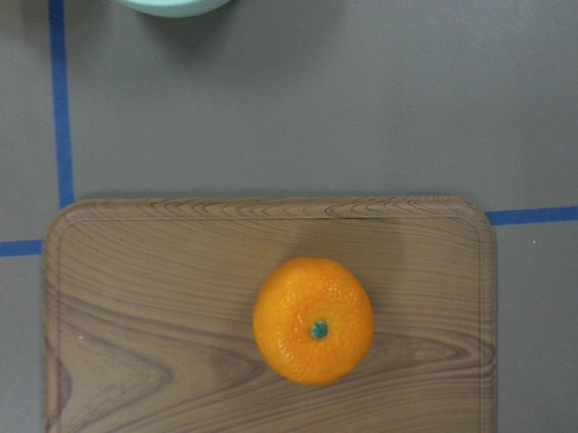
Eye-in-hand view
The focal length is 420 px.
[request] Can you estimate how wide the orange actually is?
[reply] 6.8 centimetres.
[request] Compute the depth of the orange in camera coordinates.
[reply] 22.6 centimetres.
